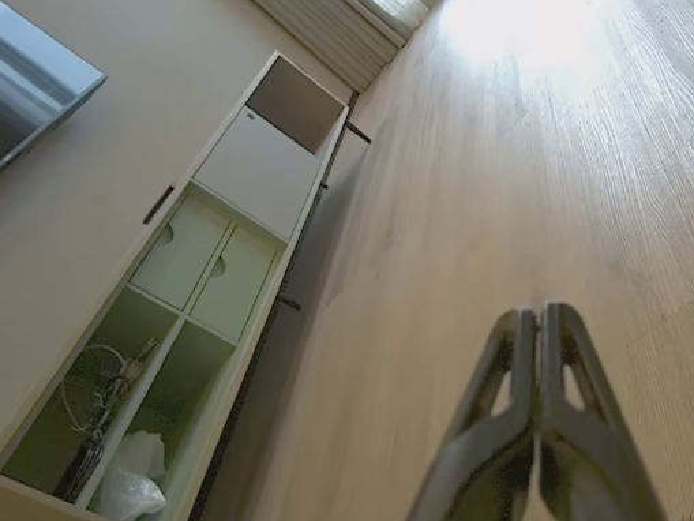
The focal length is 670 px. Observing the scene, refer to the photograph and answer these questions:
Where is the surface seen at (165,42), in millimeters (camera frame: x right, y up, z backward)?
(-713, 886, -2964)

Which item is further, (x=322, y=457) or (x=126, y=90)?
(x=126, y=90)

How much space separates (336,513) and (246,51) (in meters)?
2.54

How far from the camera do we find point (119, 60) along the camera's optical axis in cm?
273.4

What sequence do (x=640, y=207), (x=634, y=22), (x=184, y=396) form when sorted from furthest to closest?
(x=184, y=396), (x=634, y=22), (x=640, y=207)

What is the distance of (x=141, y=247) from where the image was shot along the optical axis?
5.804 feet

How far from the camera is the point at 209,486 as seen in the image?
1.91 m

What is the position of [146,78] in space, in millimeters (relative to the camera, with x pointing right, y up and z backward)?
(-721, 681, -2745)

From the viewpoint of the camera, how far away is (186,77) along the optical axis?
114.12 inches

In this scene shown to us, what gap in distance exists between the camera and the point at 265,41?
3.44 meters

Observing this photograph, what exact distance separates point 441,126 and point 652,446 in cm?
152.2

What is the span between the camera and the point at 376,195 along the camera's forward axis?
2.21 meters

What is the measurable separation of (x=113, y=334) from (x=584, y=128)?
1.19 metres

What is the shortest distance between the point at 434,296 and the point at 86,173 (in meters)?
1.36

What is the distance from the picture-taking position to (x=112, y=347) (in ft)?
5.74

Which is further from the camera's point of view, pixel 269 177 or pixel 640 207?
pixel 269 177

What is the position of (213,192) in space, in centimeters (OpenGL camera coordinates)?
(-34.8, 18.6, -199.1)

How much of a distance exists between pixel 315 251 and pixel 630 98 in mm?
1465

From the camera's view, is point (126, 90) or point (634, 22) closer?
point (634, 22)

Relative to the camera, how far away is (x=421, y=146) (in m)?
2.12

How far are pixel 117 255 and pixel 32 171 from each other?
34.1 centimetres

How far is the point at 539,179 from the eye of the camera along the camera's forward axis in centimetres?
127.2

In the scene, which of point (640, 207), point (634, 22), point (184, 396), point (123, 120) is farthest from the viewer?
point (123, 120)
